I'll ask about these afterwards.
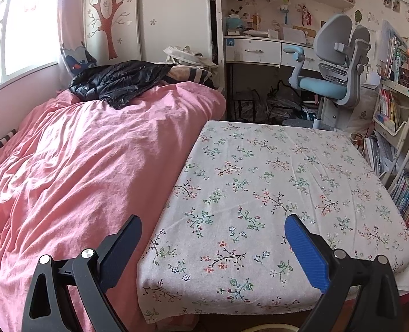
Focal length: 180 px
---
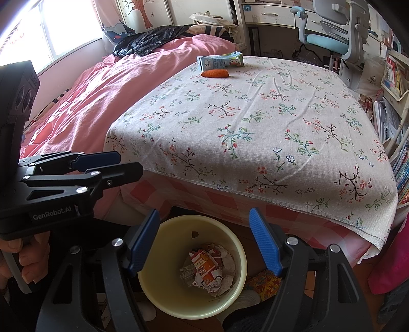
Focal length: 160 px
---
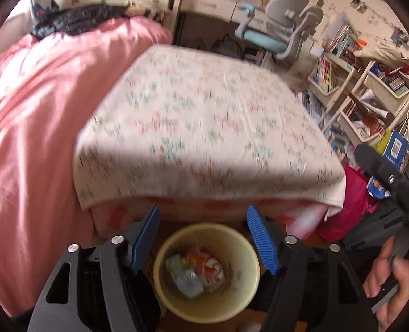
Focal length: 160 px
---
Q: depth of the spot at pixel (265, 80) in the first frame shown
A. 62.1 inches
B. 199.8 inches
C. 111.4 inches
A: A.
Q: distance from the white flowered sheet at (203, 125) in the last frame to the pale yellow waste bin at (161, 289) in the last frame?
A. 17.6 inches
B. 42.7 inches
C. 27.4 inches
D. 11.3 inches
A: D.
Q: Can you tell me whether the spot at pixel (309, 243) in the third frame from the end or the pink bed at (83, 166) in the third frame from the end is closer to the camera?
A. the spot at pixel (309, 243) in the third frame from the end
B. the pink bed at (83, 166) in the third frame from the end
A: A.
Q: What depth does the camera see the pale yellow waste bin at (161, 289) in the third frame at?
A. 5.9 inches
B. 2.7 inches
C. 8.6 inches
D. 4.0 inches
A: C.
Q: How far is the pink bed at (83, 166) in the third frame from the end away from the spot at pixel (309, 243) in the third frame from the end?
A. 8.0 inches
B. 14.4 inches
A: B.
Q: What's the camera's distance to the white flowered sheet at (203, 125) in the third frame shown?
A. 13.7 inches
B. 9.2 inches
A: B.
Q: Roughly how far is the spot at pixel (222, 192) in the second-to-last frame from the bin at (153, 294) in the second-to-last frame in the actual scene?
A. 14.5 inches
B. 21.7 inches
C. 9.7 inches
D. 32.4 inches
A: C.
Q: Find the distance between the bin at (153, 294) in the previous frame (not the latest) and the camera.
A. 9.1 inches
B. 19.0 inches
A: A.
